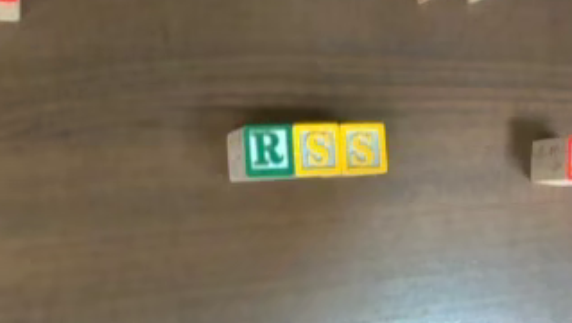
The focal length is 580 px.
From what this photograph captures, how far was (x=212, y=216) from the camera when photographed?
0.35 metres

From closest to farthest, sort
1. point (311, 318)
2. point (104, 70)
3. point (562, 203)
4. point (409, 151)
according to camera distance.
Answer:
point (104, 70), point (311, 318), point (409, 151), point (562, 203)

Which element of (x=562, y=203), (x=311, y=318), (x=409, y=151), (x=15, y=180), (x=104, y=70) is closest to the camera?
(x=15, y=180)

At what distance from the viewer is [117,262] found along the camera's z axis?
328 millimetres

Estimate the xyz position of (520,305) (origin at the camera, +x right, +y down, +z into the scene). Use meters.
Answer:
(0.165, 0.103, 0.436)

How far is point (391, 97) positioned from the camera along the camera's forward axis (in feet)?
1.34

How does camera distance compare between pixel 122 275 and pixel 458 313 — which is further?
pixel 458 313

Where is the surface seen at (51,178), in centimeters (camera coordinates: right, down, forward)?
(-13.4, 1.0, 31.7)

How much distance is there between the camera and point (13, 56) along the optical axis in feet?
1.03

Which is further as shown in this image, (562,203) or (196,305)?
(562,203)

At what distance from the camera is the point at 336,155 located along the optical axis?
35.7cm

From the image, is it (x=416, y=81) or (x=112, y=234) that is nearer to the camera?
(x=112, y=234)

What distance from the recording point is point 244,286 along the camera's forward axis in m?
0.36

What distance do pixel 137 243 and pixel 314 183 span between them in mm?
120

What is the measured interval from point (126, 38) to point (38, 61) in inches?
2.11

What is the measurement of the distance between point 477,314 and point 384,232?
9.3 cm

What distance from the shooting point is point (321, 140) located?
354 mm

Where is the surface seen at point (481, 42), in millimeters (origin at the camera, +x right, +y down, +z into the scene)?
(137, -85, 443)

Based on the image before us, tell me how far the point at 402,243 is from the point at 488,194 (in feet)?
0.25

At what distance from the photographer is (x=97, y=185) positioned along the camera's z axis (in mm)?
327

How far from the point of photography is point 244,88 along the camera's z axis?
1.208 ft

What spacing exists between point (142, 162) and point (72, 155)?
4.1 centimetres

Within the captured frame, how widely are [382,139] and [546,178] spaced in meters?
0.14
